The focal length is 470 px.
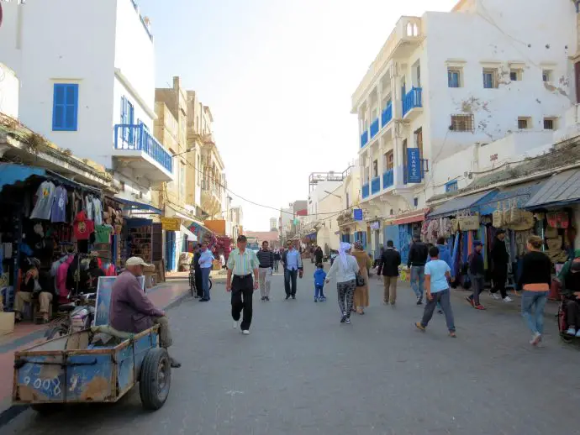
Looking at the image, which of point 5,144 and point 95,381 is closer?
point 95,381

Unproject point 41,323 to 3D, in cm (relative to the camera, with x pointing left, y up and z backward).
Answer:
(508, -217, -957)

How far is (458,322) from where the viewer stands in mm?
9648

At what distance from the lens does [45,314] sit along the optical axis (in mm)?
9539

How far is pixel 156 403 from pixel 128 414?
0.94 feet

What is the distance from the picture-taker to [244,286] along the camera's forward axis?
28.4ft

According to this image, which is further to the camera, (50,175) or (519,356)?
(50,175)

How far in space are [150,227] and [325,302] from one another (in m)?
9.31

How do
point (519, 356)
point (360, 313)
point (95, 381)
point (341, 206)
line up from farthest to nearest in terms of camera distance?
point (341, 206) > point (360, 313) > point (519, 356) > point (95, 381)

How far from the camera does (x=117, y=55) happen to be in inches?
635

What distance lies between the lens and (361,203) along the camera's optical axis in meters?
33.0

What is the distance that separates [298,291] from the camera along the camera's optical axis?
17109mm

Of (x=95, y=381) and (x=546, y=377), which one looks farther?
(x=546, y=377)

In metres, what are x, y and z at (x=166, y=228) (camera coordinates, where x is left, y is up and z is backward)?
(5.32, -0.49, -20.08)

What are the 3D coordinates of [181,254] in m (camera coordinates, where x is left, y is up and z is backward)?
(6.47, -2.24, -28.02)

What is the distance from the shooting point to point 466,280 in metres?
15.7

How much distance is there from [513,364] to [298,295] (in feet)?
33.2

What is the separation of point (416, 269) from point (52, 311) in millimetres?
8871

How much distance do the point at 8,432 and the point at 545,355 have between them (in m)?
6.59

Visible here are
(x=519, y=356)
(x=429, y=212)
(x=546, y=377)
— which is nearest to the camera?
(x=546, y=377)

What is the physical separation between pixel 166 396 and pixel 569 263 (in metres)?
6.42

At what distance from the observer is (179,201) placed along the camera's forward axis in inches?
1098

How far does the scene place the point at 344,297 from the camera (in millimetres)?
9688
